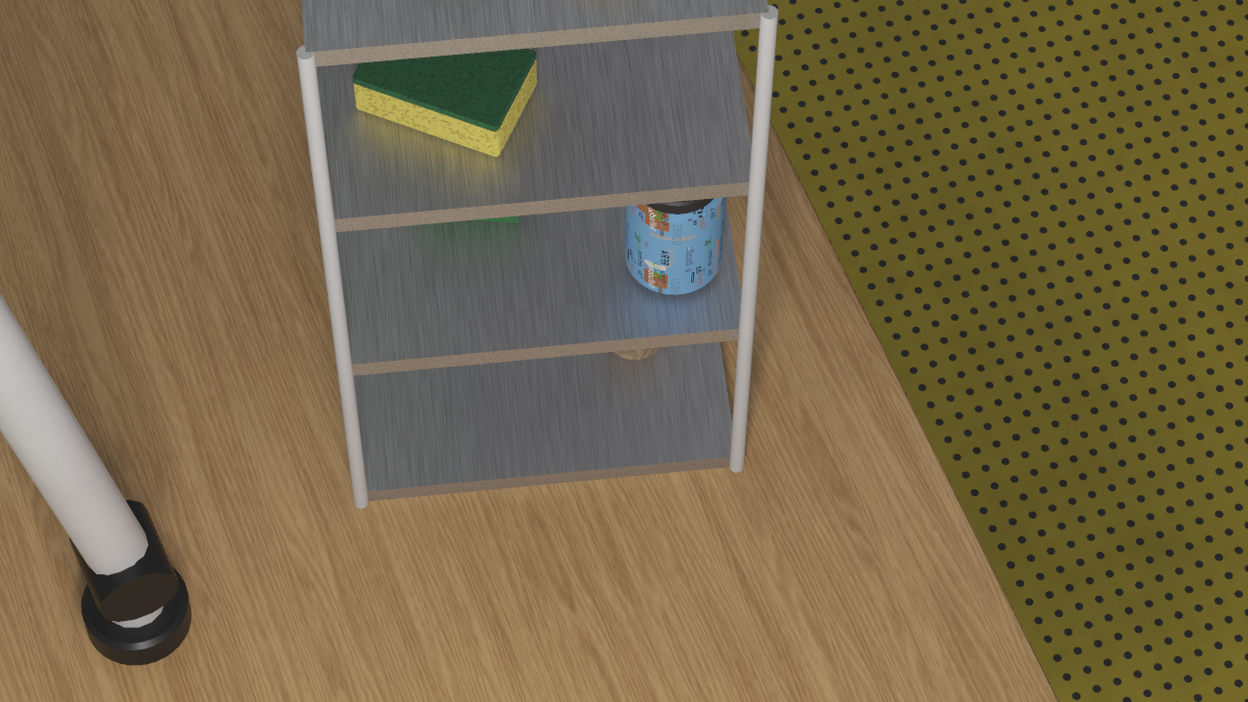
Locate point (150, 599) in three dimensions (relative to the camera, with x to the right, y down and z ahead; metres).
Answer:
(-0.362, 0.190, 2.558)

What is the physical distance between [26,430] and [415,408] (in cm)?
48.6

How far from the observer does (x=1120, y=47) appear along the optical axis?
3869 mm

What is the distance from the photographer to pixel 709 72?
7.955 feet

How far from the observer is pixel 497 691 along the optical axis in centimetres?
262.1

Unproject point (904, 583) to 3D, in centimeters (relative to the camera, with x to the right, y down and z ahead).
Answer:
(22.4, 18.6, 267.3)

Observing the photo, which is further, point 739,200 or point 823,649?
point 739,200

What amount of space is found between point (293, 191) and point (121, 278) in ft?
0.55

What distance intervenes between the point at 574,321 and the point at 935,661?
399 mm

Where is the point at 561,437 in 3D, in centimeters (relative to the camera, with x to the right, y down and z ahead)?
(-5.1, 7.0, 272.1)

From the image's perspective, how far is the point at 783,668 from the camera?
263.3 centimetres

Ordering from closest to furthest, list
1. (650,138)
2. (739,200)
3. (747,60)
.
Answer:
(650,138), (739,200), (747,60)

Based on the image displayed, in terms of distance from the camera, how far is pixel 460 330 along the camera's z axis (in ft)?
8.34

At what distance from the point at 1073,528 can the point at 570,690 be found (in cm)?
105.7

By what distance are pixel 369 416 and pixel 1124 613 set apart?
107.5 centimetres

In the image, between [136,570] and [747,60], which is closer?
[136,570]

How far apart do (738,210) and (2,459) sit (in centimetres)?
65.2

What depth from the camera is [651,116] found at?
240.4 cm

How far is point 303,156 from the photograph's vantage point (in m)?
2.88

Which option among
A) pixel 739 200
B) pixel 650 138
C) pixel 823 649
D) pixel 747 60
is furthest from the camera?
pixel 747 60

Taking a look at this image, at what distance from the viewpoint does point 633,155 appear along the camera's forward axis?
2386 millimetres

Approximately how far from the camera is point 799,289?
2.82 m
